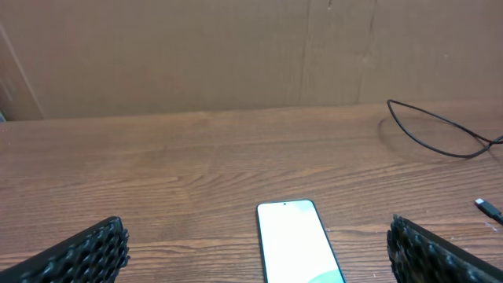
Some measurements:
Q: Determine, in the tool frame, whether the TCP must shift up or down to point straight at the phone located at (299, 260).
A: down
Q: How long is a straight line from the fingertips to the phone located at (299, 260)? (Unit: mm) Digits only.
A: 196
